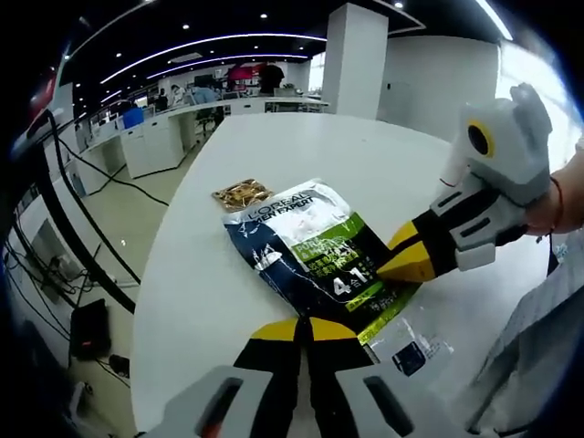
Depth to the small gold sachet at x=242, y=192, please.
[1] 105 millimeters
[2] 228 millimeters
2
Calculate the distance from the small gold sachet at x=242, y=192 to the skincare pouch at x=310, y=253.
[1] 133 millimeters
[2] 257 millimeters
1
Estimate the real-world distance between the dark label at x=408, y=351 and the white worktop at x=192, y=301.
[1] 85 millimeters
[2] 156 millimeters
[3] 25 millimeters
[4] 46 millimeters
2
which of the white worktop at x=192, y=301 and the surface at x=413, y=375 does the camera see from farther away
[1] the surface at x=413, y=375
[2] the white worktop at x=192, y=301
2
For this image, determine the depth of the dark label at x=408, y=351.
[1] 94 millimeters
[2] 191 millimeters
1
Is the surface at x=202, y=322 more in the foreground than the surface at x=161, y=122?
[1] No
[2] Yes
2
